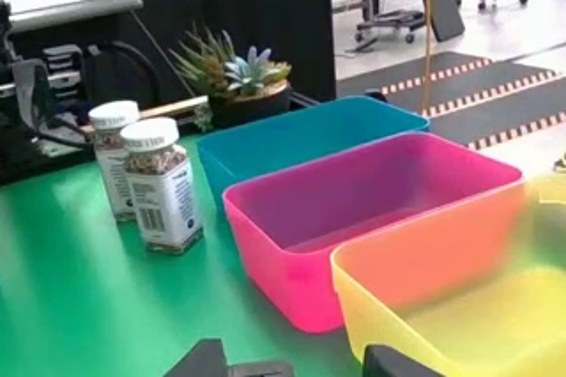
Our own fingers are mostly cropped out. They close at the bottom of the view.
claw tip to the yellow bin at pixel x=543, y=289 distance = 33.4 centimeters
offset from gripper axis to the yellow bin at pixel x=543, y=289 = right 19.0 centimeters, down 9.2 centimeters
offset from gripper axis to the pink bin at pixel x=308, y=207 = right 4.2 centimeters, down 6.3 centimeters
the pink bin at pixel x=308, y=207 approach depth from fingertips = 36.2 centimeters
